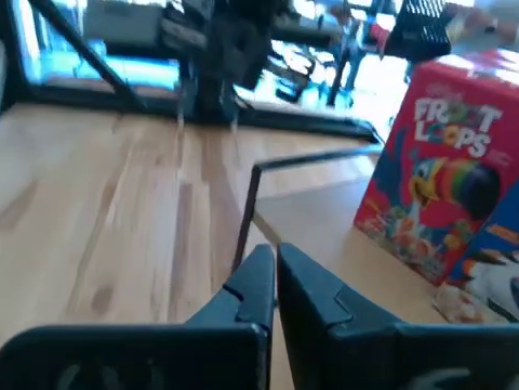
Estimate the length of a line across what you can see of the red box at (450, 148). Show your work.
True size ~ 12.7 cm
Edges: (376, 240), (513, 71)
Apparent size = sqrt((513 - 376)**2 + (240 - 71)**2) = 218 px
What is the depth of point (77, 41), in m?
0.62
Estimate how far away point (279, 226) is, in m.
0.25
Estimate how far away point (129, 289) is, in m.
0.36
